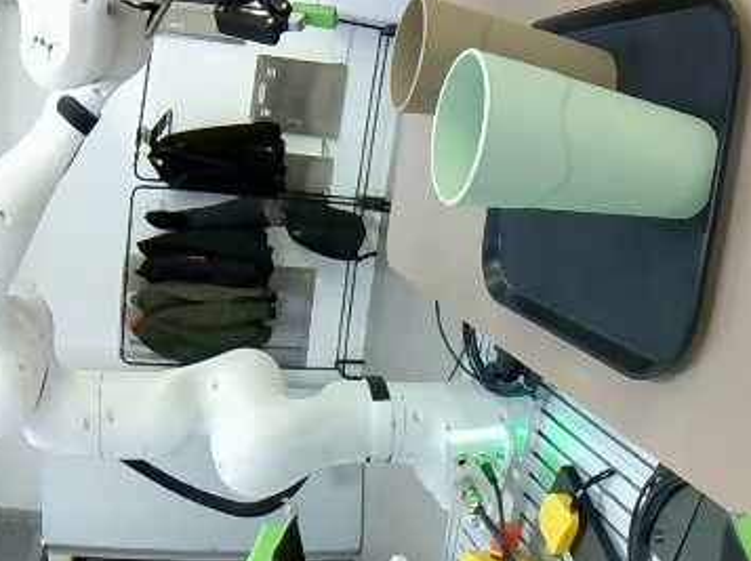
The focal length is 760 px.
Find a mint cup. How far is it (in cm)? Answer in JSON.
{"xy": [529, 137], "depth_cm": 38.5}
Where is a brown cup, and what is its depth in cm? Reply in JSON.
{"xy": [436, 32], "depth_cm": 49.0}
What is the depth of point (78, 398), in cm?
86.2
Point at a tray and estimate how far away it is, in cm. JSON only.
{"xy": [613, 284], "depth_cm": 55.5}
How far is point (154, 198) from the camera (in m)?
3.868
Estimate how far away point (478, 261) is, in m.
0.803
